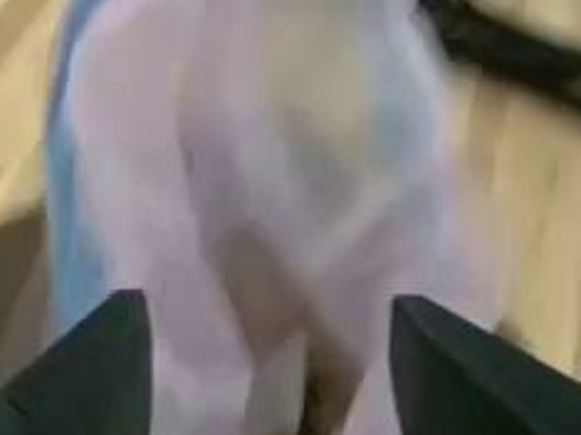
Point (100,354) sits 83mm from the camera.
The distance between the lens and point (45,433) is 65mm.
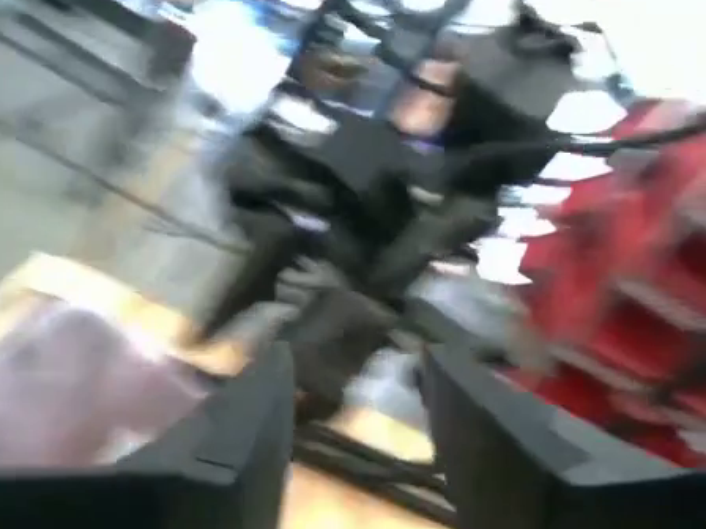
Point (8,30) sits 2760mm from the camera.
The distance between the lens and point (519,492) is 67mm.
